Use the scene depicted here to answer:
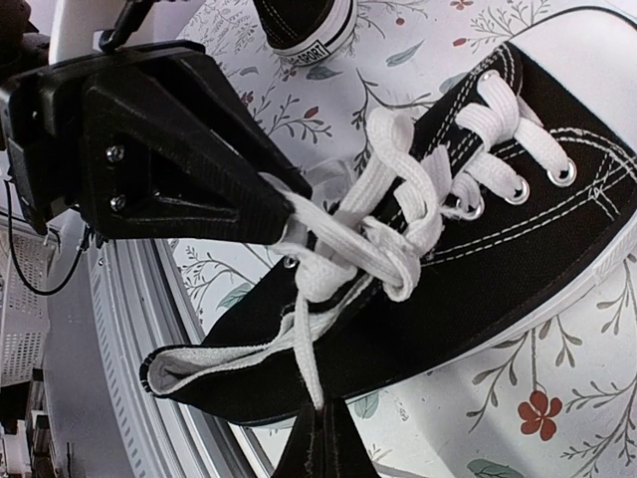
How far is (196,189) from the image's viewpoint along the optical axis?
11.8 cm

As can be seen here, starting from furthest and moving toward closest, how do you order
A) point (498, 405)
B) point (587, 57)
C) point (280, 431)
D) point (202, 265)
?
point (202, 265) → point (280, 431) → point (498, 405) → point (587, 57)

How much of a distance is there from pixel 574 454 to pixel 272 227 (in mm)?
136

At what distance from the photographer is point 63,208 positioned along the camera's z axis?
113 mm

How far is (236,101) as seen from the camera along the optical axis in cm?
11.3

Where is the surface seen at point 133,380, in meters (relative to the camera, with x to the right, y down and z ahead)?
(-0.164, 0.126, 0.249)

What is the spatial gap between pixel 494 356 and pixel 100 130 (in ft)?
0.523

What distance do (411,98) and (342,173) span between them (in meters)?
0.055

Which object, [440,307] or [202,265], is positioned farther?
[202,265]

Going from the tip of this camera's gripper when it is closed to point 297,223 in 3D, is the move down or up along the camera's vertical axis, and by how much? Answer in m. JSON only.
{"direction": "up", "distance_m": 0.057}

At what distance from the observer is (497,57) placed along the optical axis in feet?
0.322

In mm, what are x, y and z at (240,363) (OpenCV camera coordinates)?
(-31, 49, 124)

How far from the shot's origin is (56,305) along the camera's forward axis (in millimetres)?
502

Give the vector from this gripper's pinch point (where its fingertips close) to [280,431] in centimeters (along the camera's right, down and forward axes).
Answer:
(-2.2, 4.8, 6.2)

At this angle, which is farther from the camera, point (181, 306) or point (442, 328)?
point (181, 306)

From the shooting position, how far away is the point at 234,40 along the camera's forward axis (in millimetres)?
314

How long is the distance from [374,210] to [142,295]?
25.7 centimetres

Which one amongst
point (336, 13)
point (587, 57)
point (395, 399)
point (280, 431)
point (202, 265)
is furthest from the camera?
point (202, 265)

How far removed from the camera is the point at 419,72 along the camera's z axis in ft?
0.538

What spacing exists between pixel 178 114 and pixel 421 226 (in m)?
0.078

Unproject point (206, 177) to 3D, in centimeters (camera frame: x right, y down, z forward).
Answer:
(-3.5, -1.8, 9.9)

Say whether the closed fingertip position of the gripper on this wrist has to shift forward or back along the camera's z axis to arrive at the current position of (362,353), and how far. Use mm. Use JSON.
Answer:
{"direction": "forward", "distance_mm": 25}

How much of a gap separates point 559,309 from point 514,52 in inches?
3.45

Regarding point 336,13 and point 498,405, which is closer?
point 498,405

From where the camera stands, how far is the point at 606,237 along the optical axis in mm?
76

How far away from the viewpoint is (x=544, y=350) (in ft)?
0.327

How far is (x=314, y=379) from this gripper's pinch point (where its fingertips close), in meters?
0.013
